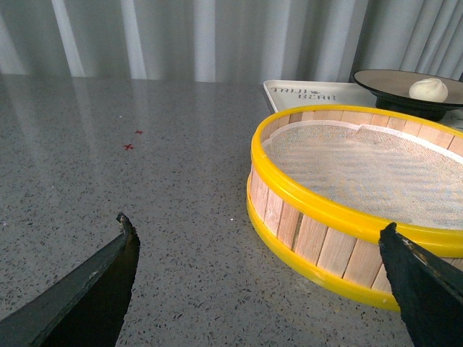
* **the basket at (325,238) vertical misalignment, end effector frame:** down: 56 mm
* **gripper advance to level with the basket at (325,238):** 63 mm
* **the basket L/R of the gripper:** right
